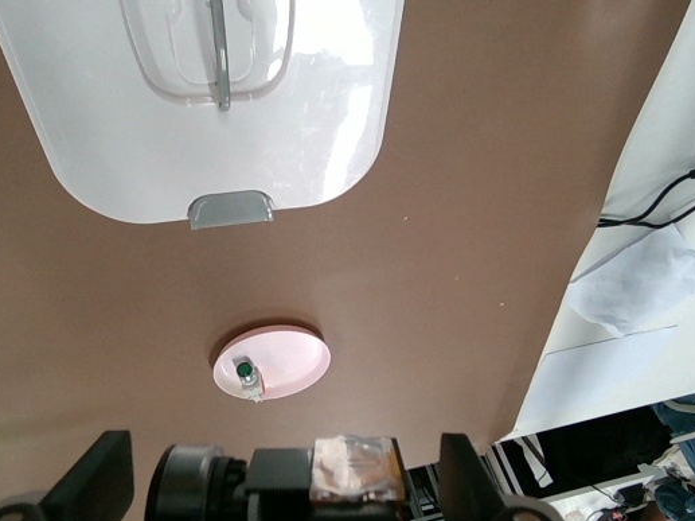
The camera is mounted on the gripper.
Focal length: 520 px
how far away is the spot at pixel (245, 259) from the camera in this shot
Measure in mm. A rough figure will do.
645 millimetres
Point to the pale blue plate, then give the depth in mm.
no pale blue plate in this image
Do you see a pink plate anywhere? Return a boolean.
true
